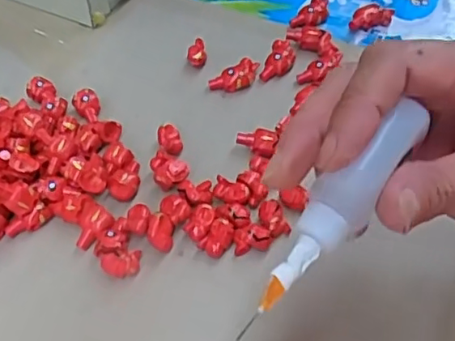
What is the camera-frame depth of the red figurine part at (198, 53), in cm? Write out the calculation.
Edges: (199, 37), (195, 68)
Physical size across the line of sight: about 2.2 cm
Size in pixels = sqrt((199 - 195)^2 + (68 - 37)^2) = 31 px
Focal length: about 580 px
Distance = focal length * physical size / size in pixels = 580 * 2.2 / 31 = 41.2 cm
